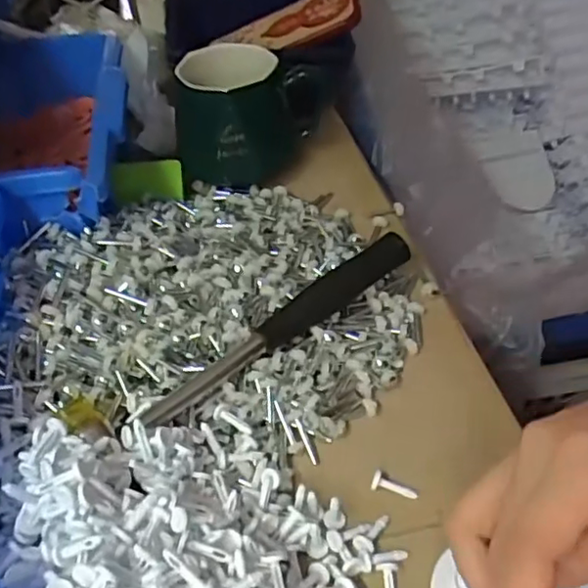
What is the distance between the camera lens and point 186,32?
58.4 cm

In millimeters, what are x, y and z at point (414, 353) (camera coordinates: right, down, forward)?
(75, 37, 385)

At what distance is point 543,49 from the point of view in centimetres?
90.5

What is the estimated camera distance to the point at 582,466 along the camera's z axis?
0.683 ft

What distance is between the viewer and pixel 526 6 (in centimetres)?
93.5

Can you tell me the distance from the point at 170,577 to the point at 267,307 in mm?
187

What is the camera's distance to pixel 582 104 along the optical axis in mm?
932

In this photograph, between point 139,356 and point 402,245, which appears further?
point 402,245

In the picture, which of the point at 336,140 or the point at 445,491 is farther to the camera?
the point at 336,140

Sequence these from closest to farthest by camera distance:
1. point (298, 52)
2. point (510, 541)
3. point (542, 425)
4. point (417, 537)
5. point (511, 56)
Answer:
point (510, 541), point (542, 425), point (417, 537), point (298, 52), point (511, 56)

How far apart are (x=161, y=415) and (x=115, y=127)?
0.21 metres

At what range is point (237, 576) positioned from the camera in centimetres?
24.9

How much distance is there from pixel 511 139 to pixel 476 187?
330mm

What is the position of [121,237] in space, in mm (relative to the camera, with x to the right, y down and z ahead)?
(-113, -37, 391)

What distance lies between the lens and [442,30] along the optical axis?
934mm

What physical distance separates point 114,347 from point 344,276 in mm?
152

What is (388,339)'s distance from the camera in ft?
1.26

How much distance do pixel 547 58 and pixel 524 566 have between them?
862mm

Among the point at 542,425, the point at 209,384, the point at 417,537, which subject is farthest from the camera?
the point at 209,384

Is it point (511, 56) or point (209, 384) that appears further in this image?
point (511, 56)

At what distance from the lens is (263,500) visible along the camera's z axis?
0.994 feet

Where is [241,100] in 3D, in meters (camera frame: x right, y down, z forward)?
(-0.040, -0.145, 0.454)

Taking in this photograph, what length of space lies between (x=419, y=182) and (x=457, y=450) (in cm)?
32.8
